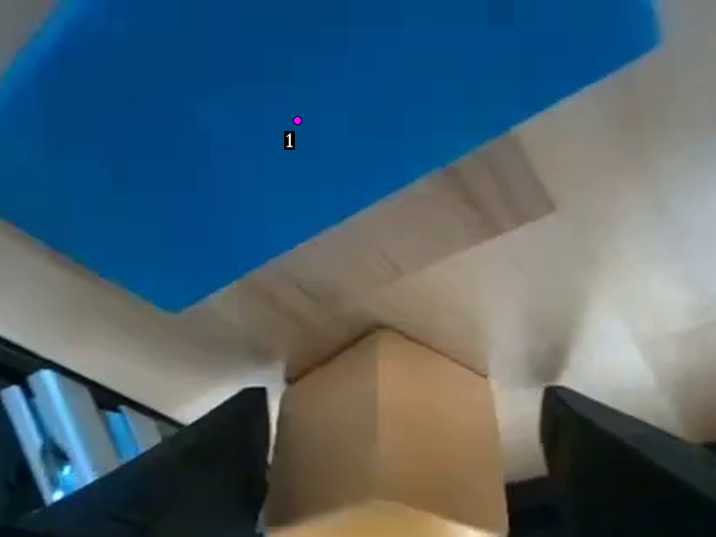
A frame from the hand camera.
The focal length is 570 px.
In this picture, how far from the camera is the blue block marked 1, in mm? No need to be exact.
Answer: 48 mm
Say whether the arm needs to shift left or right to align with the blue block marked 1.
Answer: left
